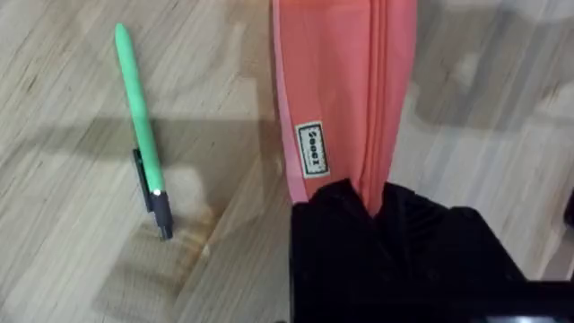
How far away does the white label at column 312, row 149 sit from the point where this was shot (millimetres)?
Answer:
Around 217 mm.
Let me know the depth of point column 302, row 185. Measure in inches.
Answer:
Around 9.1 in.
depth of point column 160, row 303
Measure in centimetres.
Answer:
Around 22.5 cm.
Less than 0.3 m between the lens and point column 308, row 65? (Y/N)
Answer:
Y.
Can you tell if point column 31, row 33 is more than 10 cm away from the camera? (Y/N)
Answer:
Y.
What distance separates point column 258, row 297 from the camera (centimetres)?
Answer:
Around 24.6 cm.
